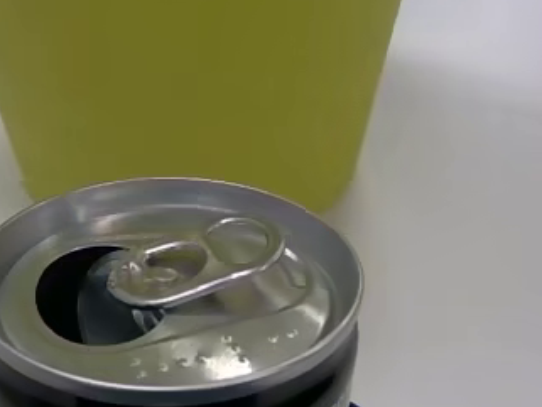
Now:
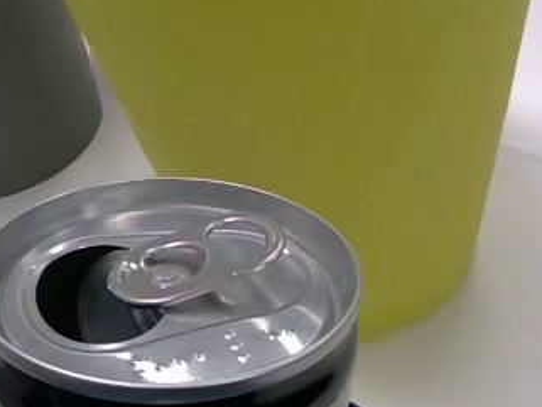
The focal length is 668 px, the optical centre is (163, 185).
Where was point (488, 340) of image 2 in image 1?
[363, 269]
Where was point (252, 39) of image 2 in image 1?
out of view
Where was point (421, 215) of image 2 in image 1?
[298, 57]
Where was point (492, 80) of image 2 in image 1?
out of view
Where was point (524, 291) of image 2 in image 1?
[408, 219]
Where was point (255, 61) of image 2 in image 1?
out of view
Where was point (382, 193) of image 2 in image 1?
out of view
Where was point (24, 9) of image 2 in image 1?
out of view
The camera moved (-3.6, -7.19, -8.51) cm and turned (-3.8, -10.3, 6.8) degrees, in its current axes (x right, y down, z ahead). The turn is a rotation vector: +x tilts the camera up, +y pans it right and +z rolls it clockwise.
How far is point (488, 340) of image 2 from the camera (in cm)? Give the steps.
Match in image 1: (363, 269)
Lens distortion: small
Corrected for the turn = (363, 269) rotated by (3.8, 10.3, -6.8) degrees = (508, 196)
Disparity in y = 196 - 340 = -144 px
Pixels from centre = 196 - 185 = 11 px
Depth = (focal length × move down - pixels from centre × move ahead) / disparity = (668 × (-7.19) - 11 × (-8.51)) / (-144) = (-4802.92 - (-93.61)) / (-144) = -4709.31 / (-144) = 32.7 cm
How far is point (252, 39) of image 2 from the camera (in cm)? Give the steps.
Match in image 1: out of view, so can't triangulate
Depth by eye ≈ 20.1 cm
